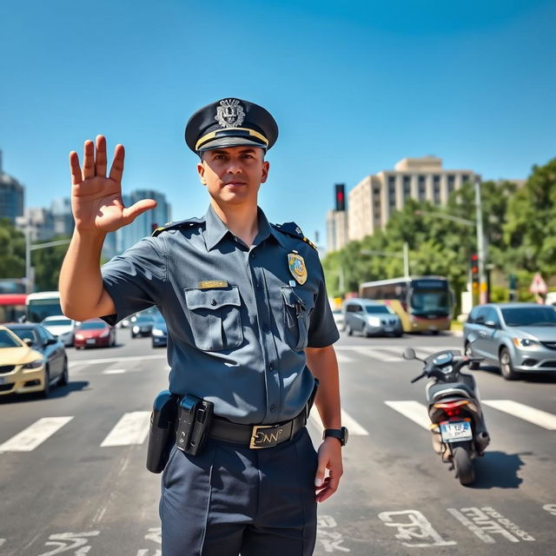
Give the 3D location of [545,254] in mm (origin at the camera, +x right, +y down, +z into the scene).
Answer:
(16591, -1430, 41406)

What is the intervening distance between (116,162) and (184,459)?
997mm

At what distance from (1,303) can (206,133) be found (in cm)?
4300

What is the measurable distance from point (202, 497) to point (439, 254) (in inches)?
2548

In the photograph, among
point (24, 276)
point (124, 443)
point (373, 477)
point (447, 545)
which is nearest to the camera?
point (447, 545)

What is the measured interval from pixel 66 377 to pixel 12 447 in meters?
6.67

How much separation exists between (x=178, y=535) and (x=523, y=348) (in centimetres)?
1168

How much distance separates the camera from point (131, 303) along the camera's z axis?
2197 mm

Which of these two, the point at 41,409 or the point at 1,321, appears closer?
the point at 41,409

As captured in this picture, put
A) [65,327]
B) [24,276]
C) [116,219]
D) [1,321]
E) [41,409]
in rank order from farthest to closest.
[24,276] > [1,321] > [65,327] > [41,409] > [116,219]

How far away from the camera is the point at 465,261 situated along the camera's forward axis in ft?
210

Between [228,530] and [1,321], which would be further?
[1,321]

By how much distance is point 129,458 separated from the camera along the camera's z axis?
688 centimetres

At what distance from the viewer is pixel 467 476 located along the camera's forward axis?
5.67 metres

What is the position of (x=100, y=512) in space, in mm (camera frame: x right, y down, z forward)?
(-1342, 1768, 5035)

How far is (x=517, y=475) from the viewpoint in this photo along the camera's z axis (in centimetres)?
603

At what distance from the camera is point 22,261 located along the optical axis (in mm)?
72000

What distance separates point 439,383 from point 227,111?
474cm

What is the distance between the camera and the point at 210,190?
2408 mm

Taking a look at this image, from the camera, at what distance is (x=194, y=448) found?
2.18 meters

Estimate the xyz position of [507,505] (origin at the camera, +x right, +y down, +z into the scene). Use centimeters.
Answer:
(177, 175, 514)

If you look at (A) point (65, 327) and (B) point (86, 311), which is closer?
(B) point (86, 311)

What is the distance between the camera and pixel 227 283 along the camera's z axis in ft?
7.52
